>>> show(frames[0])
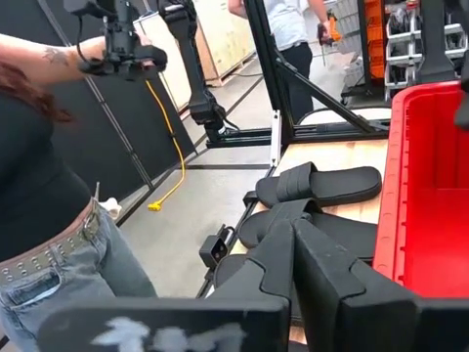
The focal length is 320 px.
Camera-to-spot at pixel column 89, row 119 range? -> 2.33 m
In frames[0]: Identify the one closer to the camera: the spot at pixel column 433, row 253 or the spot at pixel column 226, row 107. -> the spot at pixel column 433, row 253
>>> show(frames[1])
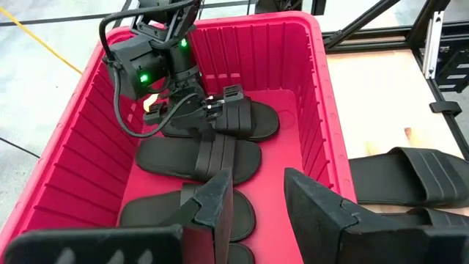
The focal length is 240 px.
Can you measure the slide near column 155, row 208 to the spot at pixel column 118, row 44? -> 0.31 m
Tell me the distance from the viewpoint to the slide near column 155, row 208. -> 0.47 m
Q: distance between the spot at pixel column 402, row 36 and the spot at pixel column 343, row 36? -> 0.19 m
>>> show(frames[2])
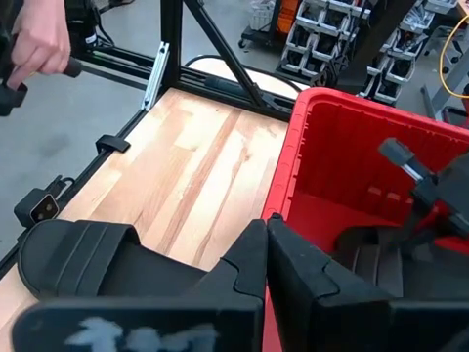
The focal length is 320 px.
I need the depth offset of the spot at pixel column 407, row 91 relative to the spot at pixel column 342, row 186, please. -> 2.10 m
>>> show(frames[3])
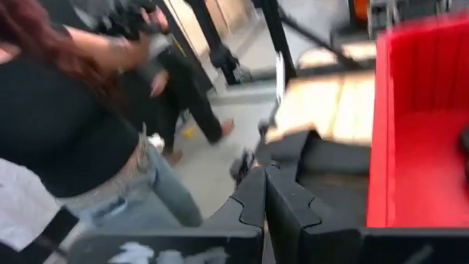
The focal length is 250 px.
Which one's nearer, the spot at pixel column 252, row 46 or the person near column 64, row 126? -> the person near column 64, row 126
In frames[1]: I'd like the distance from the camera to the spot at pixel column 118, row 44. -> 0.32 m
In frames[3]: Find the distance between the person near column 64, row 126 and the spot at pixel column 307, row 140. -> 0.59 m
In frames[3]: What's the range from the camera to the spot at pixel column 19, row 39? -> 0.53 m
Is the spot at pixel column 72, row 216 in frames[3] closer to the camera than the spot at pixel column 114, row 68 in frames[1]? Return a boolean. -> false
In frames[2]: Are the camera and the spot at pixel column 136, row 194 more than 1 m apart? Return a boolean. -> false
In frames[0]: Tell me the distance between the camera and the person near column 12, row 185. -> 0.66 m
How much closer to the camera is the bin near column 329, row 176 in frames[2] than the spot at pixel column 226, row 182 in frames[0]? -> 1.78 m
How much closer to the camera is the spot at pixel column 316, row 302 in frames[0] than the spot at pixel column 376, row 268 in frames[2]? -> 0.31 m
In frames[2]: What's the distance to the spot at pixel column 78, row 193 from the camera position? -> 0.52 m
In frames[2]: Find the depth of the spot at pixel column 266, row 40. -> 2.61 m
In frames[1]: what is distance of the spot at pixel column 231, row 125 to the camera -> 0.50 m
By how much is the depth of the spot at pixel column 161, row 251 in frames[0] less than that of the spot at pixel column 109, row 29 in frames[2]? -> 0.50 m
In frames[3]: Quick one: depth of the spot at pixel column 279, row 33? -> 0.74 m
